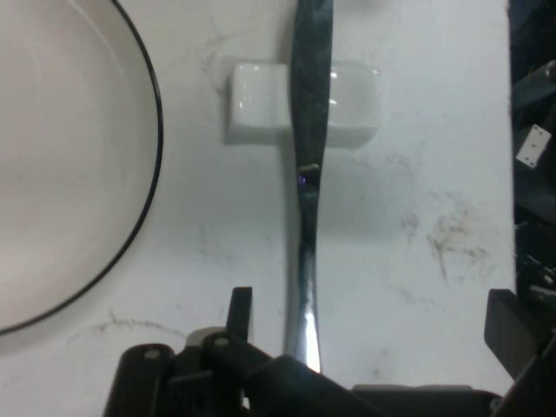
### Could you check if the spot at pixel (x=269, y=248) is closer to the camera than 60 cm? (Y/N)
Y

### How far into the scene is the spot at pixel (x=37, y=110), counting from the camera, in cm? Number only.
25

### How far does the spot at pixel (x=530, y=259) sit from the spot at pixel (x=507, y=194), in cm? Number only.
34

